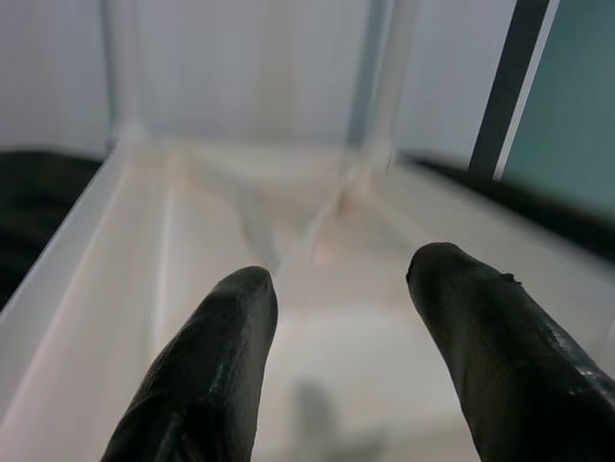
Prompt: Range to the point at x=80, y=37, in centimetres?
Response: around 42.1 cm

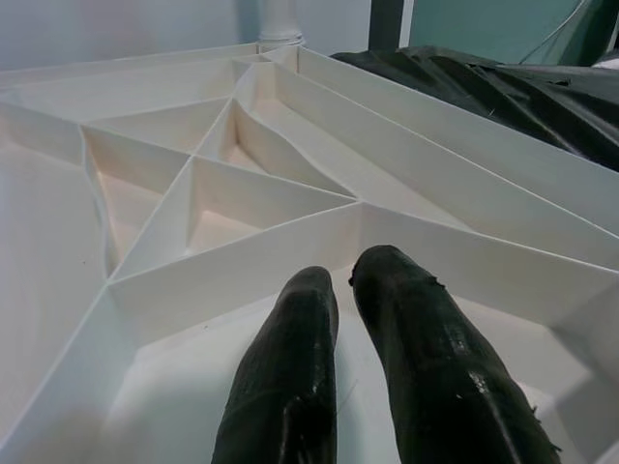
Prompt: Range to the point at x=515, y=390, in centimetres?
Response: around 6.1 cm

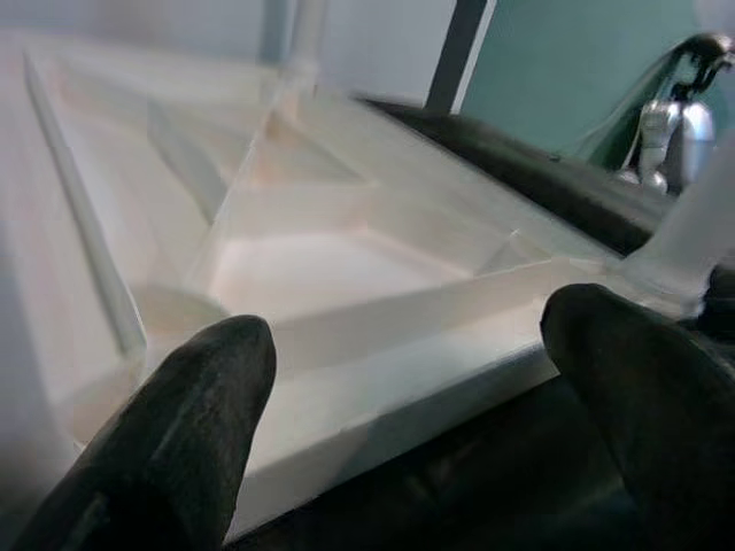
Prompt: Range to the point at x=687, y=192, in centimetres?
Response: around 27.8 cm

